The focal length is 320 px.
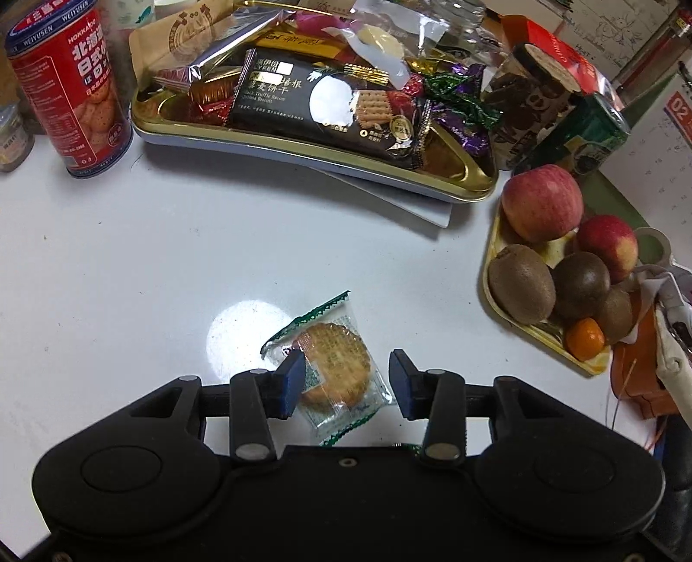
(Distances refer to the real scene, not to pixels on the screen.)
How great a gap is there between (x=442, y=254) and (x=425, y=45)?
18.3cm

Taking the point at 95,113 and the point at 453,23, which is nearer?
the point at 95,113

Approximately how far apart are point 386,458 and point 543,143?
0.322 meters

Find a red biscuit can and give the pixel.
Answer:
(69,90)

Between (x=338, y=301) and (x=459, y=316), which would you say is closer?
(x=338, y=301)

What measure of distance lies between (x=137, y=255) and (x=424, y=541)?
0.232 metres

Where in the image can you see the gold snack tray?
[302,144]

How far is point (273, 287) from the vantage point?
0.210 m

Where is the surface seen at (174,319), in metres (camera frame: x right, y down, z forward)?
(-0.114, 0.025, 0.187)

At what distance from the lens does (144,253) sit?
0.195m

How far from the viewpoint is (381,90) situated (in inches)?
7.42

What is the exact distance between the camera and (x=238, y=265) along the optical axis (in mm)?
209

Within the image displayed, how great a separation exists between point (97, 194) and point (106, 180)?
15mm

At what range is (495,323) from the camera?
0.798 ft

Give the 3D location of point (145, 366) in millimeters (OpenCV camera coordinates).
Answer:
(-130, 54, 172)

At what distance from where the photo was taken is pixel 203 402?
8.5cm

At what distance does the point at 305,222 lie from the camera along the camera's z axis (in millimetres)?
232

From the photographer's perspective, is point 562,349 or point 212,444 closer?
point 212,444

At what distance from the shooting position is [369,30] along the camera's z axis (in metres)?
0.198
